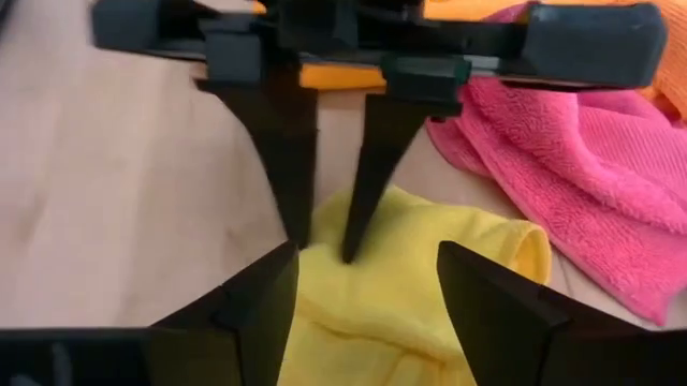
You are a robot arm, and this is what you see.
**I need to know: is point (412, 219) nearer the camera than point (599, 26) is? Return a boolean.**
false

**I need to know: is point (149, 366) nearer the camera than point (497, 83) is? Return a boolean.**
true

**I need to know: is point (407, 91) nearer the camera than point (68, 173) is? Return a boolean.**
true

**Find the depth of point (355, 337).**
14 centimeters

